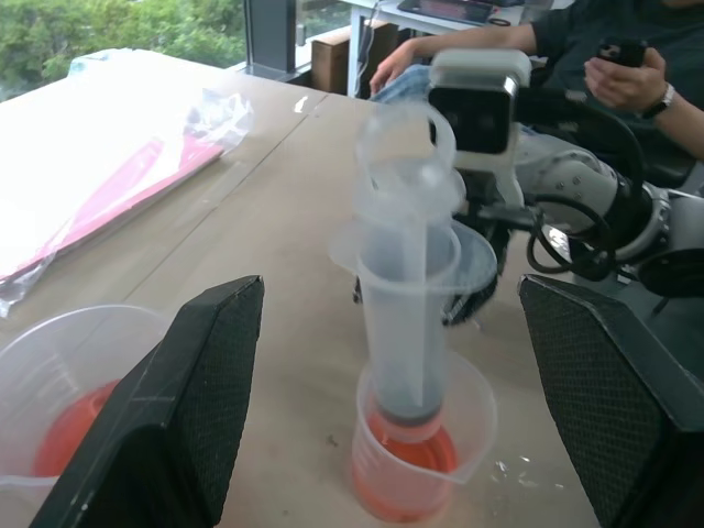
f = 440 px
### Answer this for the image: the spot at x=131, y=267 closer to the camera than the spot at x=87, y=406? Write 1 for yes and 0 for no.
0

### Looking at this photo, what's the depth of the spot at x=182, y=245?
41 centimetres.

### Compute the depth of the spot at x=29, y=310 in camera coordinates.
33 centimetres.

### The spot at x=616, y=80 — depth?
65 centimetres.

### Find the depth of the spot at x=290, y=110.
66 centimetres.

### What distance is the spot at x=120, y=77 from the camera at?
64 centimetres.

